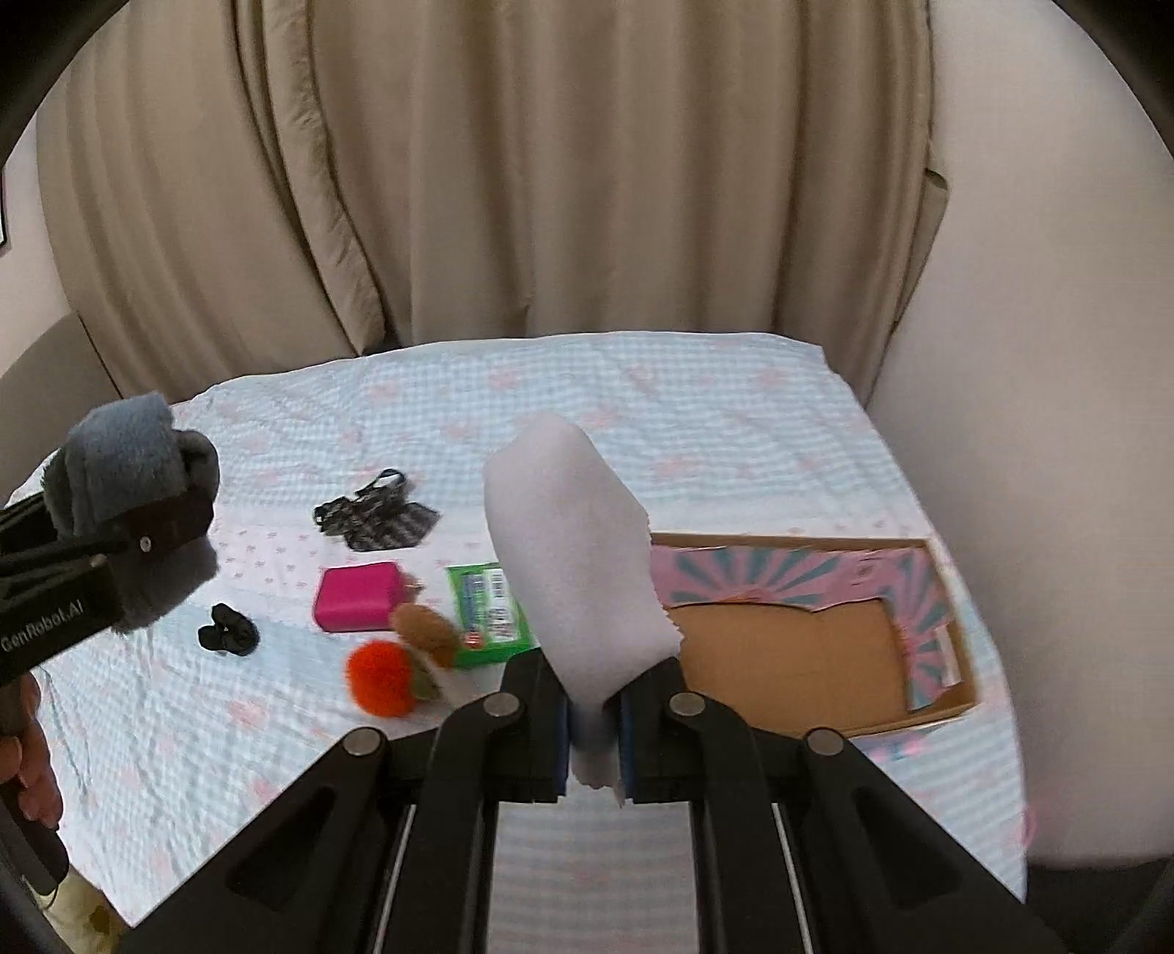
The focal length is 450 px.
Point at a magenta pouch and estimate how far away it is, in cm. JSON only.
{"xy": [356, 595], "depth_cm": 40.1}
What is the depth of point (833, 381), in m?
0.622
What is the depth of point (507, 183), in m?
0.631
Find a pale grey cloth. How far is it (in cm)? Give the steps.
Position in the image: (580, 566)
Opposite edges: (530, 625), (652, 581)
Span in pixels = √((652 - 530)² + (625 - 581)²) = 130 px
Actual span ≈ 2.9 cm
Depth = focal length · actual span / span in pixels = 450 · 2.9 / 130 = 10.0 cm
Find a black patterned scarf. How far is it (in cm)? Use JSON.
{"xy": [378, 514], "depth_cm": 48.6}
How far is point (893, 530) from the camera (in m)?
0.450
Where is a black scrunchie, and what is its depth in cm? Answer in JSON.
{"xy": [228, 628], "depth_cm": 37.0}
